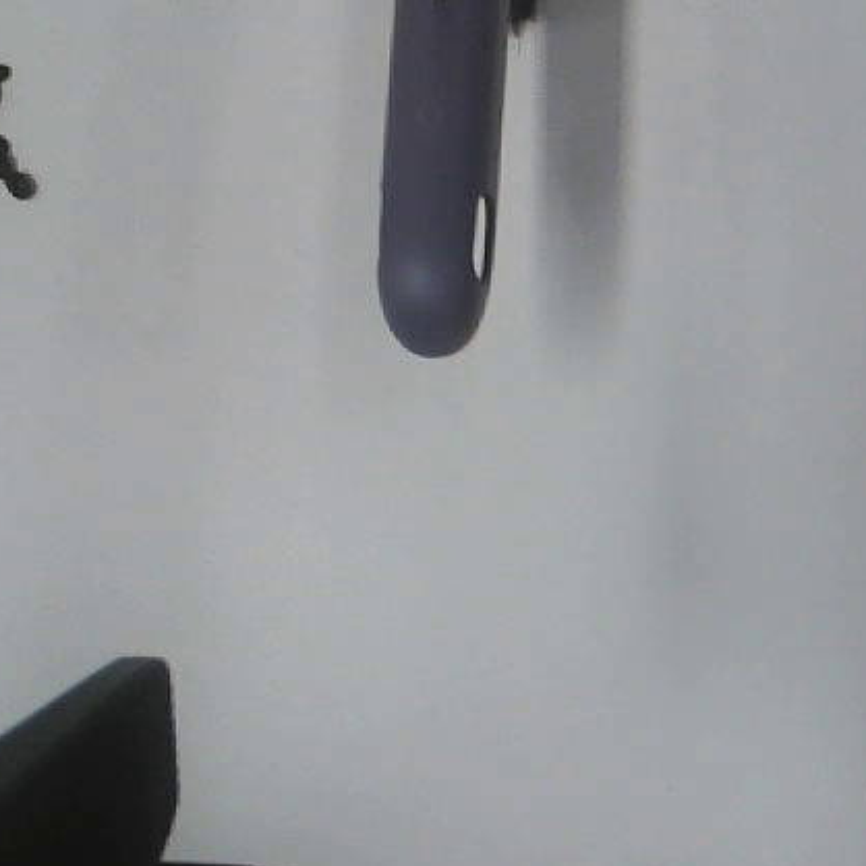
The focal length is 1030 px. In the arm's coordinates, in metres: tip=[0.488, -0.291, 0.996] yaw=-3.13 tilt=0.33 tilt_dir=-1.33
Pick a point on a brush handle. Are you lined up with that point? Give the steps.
Brush handle: at (450, 42)
Going straight down, the gripper lands at: (566, 514)
Error right in the picture ≈ -0.029 m
Error up in the picture ≈ 0.127 m
Picture right, in the arm's axes = (cos(yaw), sin(yaw)) = (cos(-3.13), sin(-3.13)) = (-1.000, -0.012)
Picture up, in the arm's axes = (-sin(yaw), cos(yaw)) = (0.012, -1.000)
Move = error right × picture right + error up × picture up = -0.029 × (-1.000, -0.012) + 0.127 × (0.012, -1.000) = (0.031, -0.127) m
New position = tip + move = (0.488, -0.291) + (0.031, -0.127) = (0.519, -0.418) m
Distance to move = √(0.031² + (-0.127)²) = 0.131 m
Lined up (within 0.02 m)? 0.131 ≥ 0.02, so no
